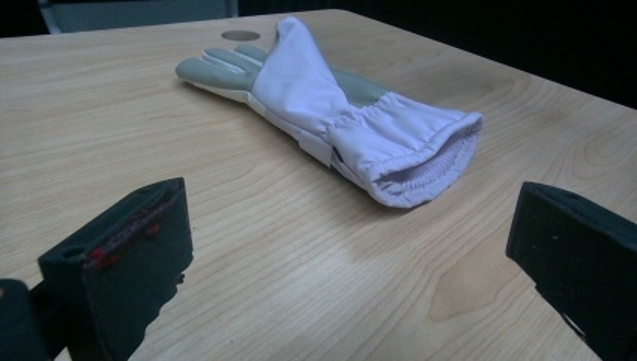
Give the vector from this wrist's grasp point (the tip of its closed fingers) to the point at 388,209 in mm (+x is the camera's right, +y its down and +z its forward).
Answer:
(30, 9, 74)

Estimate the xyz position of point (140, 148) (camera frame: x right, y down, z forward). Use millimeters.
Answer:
(-117, -22, 214)

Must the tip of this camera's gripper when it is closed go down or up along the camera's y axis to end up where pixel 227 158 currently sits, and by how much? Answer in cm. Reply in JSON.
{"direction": "up", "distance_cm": 2.2}

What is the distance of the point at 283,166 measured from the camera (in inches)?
8.34

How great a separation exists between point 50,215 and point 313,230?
133 millimetres

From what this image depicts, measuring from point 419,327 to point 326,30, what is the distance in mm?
443

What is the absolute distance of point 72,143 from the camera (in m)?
0.211

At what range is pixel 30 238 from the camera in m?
0.151

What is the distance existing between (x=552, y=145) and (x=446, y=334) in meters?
0.212

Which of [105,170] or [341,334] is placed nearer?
[341,334]

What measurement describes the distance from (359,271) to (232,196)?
0.083 meters

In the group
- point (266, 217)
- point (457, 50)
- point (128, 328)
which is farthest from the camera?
point (457, 50)

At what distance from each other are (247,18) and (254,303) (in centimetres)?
47.4

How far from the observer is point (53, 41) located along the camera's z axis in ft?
1.154

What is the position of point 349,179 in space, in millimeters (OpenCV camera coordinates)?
(19, -1, 206)

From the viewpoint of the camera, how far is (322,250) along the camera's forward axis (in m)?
0.161

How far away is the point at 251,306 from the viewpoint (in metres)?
0.135

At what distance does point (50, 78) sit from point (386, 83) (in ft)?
1.014

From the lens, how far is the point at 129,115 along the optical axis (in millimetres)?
245

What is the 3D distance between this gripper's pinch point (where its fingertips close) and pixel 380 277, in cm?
5.7

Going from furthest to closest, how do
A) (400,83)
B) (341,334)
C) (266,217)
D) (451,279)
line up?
1. (400,83)
2. (266,217)
3. (451,279)
4. (341,334)

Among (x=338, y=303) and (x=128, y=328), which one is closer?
(x=128, y=328)

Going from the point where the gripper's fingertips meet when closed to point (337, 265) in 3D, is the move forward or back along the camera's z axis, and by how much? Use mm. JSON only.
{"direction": "forward", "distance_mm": 41}

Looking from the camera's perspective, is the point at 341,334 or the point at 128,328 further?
the point at 341,334

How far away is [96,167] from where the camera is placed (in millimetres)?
195

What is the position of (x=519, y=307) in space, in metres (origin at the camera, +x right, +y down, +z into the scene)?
(0.090, 0.057, 0.145)

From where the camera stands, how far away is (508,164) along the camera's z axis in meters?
0.236
